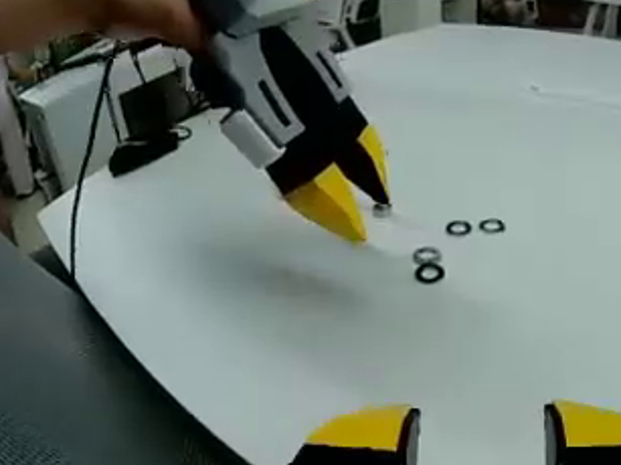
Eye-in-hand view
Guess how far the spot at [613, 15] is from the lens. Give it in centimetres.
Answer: 322.8 centimetres
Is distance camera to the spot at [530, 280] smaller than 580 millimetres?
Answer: yep
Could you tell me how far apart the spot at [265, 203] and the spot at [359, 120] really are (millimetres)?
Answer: 169 millimetres
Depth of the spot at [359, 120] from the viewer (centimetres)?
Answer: 24.9 centimetres
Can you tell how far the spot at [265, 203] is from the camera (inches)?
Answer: 15.7 inches
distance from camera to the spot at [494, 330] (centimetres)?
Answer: 21.6 centimetres
